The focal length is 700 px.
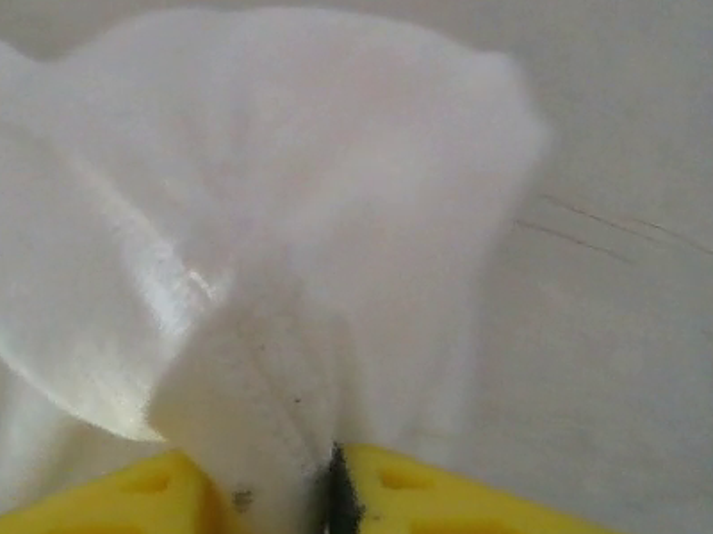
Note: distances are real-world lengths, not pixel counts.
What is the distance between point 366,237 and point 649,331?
59mm

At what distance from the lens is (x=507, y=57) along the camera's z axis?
143 millimetres

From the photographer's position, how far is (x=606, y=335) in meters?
0.142

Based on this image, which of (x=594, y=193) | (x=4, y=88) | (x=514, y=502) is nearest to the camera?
(x=514, y=502)

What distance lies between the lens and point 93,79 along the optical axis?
126 mm

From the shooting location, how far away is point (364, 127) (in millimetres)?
134

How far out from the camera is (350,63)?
0.445ft

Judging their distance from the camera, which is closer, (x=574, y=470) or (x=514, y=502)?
(x=514, y=502)

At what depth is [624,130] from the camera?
146 mm

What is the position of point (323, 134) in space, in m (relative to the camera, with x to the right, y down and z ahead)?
(-0.006, -0.025, 0.131)

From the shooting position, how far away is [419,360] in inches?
5.26

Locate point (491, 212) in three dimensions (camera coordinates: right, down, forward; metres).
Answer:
(0.026, -0.011, 0.139)

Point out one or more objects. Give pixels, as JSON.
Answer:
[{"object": "white cloth", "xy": [273, 324]}]

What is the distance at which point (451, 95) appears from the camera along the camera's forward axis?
13.9 centimetres

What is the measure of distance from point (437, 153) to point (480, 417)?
1.98 inches

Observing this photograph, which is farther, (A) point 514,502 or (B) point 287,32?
(B) point 287,32

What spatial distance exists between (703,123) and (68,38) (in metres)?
0.128

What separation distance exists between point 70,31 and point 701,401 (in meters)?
0.141
